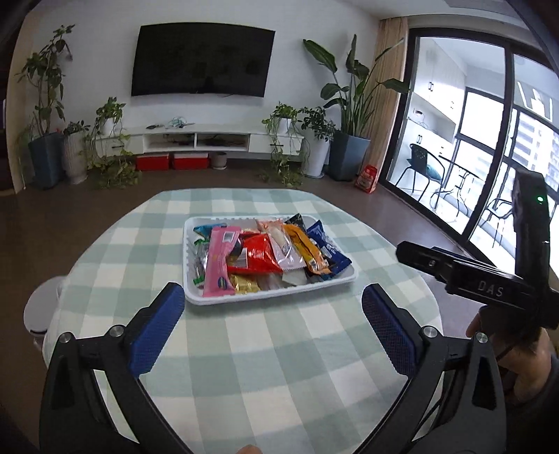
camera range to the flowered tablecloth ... No flowered tablecloth in this image
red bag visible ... Yep
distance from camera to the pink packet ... 32cm
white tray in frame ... Yep
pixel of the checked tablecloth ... (280, 349)
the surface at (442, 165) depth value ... 224cm
